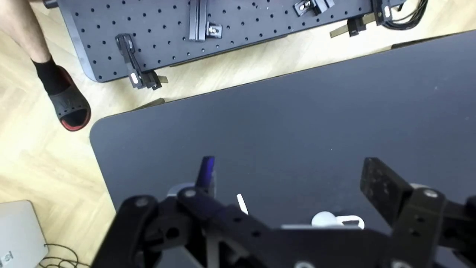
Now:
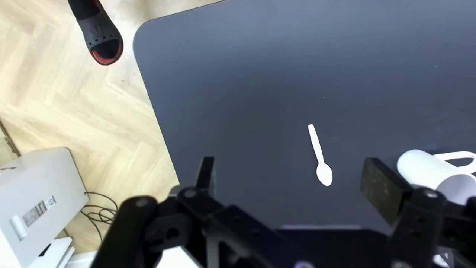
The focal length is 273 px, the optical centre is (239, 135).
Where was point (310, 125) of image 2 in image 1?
[238, 195]
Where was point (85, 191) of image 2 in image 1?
[45, 243]
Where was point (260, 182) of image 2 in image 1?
hidden
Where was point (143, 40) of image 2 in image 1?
[100, 131]
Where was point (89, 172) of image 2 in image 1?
[50, 224]
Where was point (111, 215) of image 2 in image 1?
[71, 266]
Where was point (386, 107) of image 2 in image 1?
[297, 179]
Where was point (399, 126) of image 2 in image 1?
[308, 193]
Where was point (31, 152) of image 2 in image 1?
out of view
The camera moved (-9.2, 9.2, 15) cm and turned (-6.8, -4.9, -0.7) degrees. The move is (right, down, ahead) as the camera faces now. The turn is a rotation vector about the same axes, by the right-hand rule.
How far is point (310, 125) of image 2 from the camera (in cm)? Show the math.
Same point in image 1: (238, 195)
Lens distortion: small
With the camera's turn undone = (238, 195) rotated by (6.8, 4.9, 0.7) degrees = (261, 162)
Shift in x = 261 - 310 = -49 px
Pixels from centre = 261 - 239 = 22 px
Depth = (focal length * move right - pixels from centre * move ahead) / shift = (273 * (-9.2) - 22 * 15) / (-49) = (-2511.6 - 330) / (-49) = -2841.6 / (-49) = 58.0 cm
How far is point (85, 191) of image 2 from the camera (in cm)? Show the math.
Same point in image 1: (45, 243)
Lens distortion: small
With the camera's turn undone = (45, 243) rotated by (6.8, 4.9, 0.7) degrees = (83, 200)
Shift in y = 200 - 191 = 9 px, too small to triangulate
Estimated depth ~ 152.1 cm
